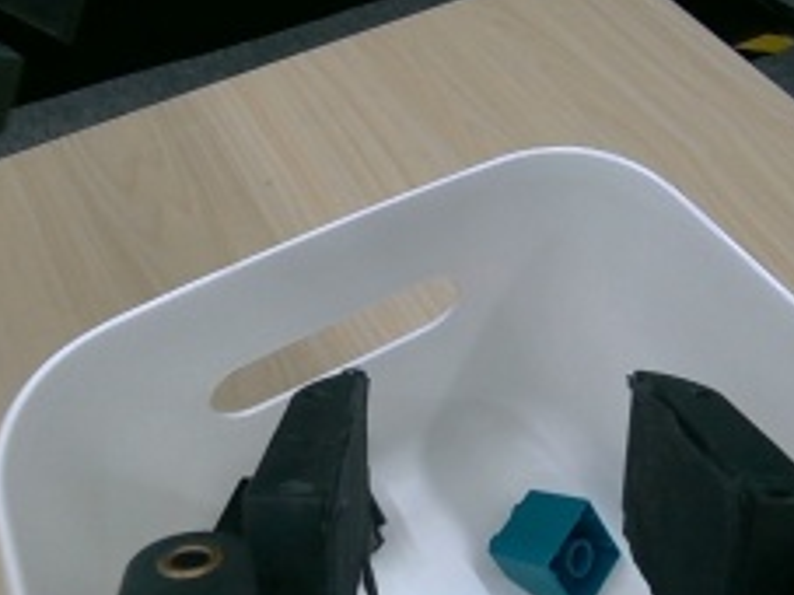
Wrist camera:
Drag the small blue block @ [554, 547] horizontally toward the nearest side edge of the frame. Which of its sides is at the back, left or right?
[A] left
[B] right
A
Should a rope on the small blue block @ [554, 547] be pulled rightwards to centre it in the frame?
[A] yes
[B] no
B
